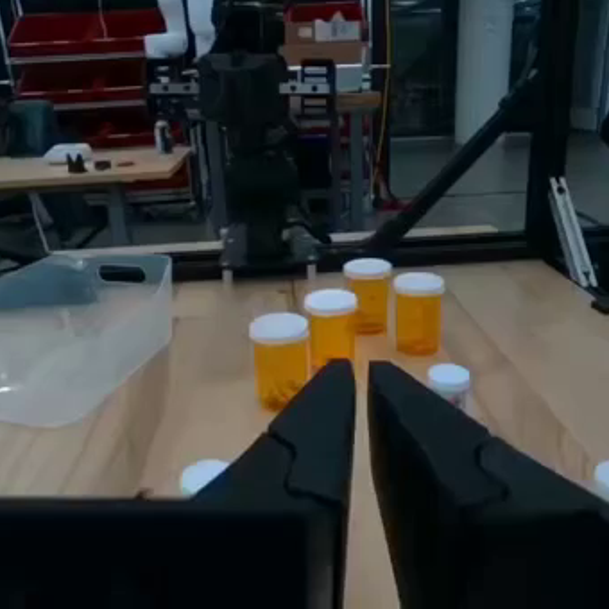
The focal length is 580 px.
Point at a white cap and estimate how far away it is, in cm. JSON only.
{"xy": [330, 301], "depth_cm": 48.8}
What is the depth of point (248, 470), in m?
0.065
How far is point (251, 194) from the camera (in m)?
0.723
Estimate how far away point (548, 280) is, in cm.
70.0
